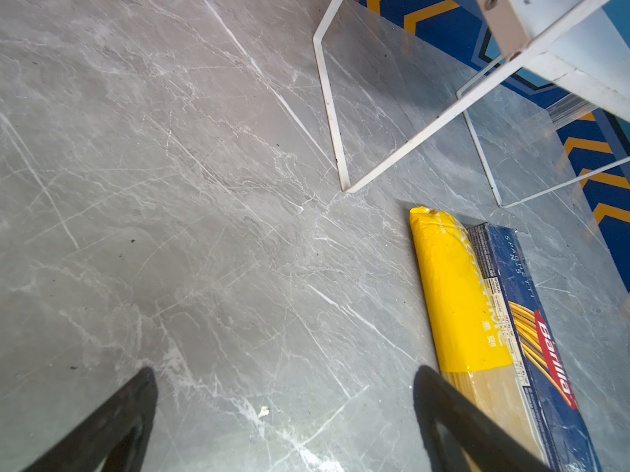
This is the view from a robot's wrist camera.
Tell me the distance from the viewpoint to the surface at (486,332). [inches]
10.5 inches
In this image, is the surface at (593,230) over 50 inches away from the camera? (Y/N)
N
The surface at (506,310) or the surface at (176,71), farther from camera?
the surface at (506,310)
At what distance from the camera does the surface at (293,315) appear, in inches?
8.3 inches
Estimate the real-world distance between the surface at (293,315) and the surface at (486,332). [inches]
7.3 inches
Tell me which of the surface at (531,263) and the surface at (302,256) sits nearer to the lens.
the surface at (302,256)
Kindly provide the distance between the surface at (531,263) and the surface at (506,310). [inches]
6.5 inches
